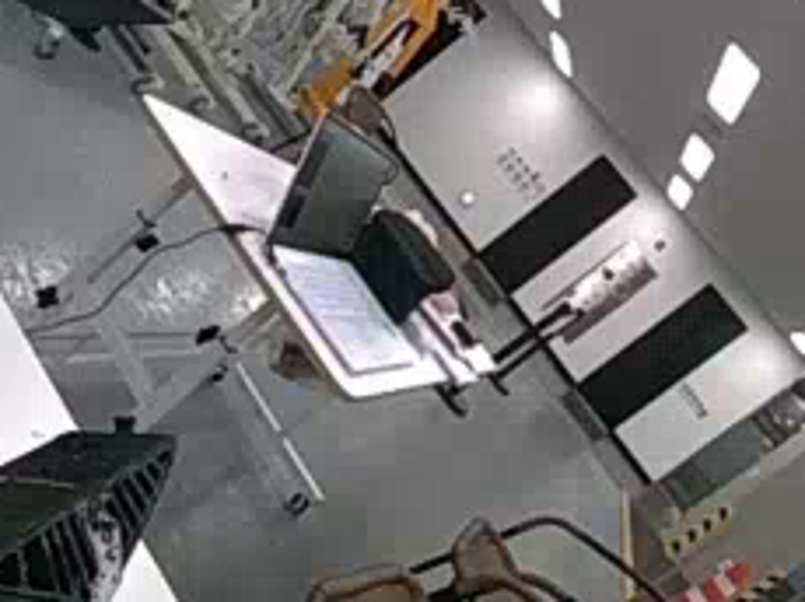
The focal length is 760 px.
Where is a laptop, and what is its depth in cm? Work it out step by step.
Location: (348, 166)
Edges: (325, 117), (348, 364)
Span in pixels = sqrt((348 - 325)**2 + (364 - 117)**2) = 248 px
Real span ~ 38.9 cm
Depth = focal length * real span / span in pixels = 760 * 38.9 / 248 = 119.2 cm
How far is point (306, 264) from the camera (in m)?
1.276
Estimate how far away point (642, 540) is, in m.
7.162
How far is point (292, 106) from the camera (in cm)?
606.5
